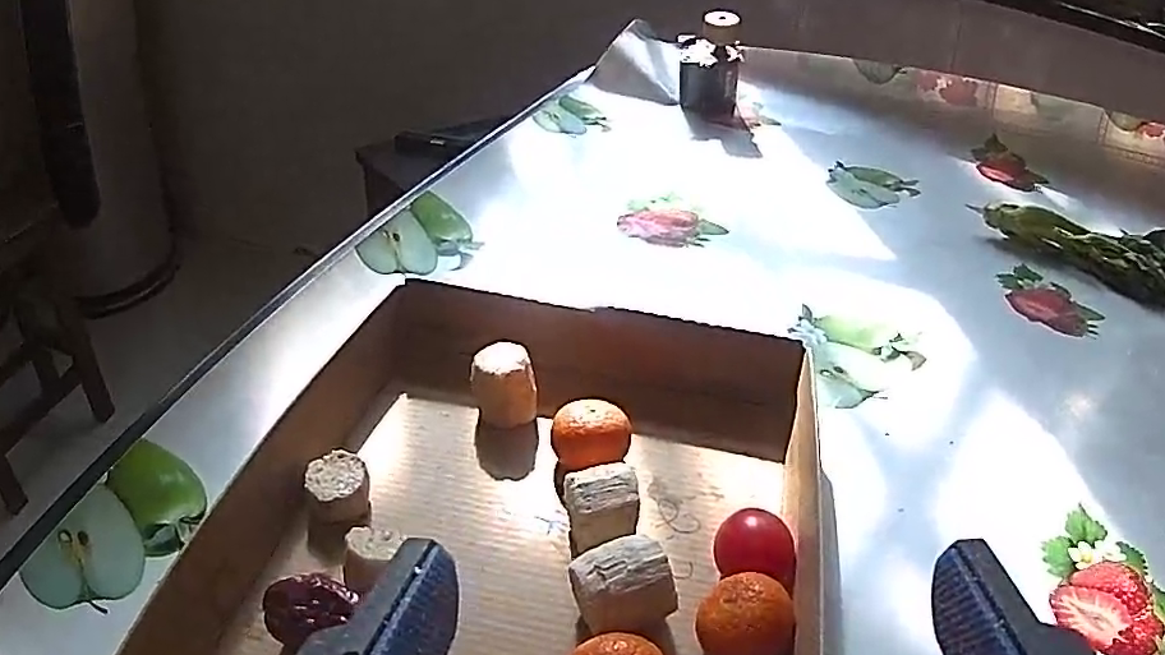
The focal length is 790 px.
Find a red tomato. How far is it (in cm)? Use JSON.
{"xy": [755, 545], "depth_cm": 26.8}
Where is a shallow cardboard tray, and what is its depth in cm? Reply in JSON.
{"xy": [804, 501], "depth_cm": 28.9}
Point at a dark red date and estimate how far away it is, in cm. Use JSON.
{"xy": [305, 604], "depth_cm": 21.8}
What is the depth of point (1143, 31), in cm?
115.7
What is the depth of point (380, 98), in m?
1.532
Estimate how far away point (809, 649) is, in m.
0.227
